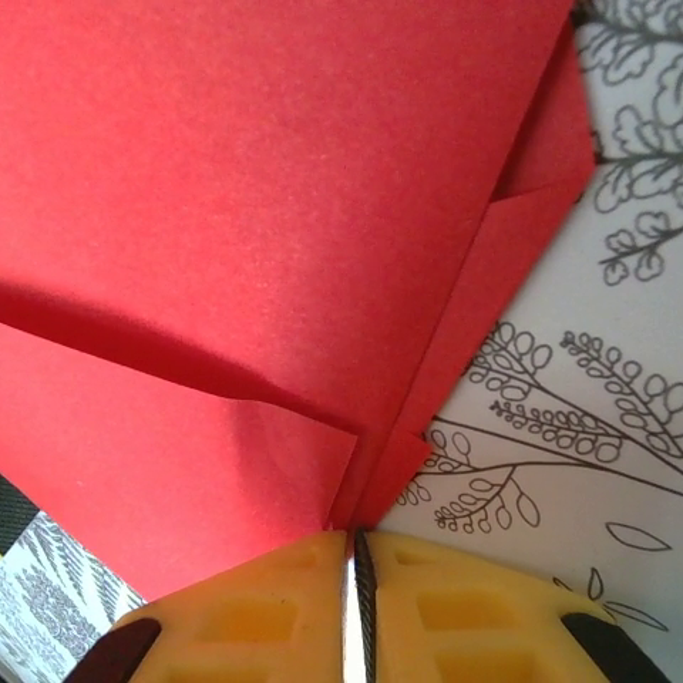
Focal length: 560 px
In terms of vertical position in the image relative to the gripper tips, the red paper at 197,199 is further up.
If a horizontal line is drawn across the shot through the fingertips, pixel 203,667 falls below it.
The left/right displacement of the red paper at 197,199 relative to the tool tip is 0.020 m to the left.
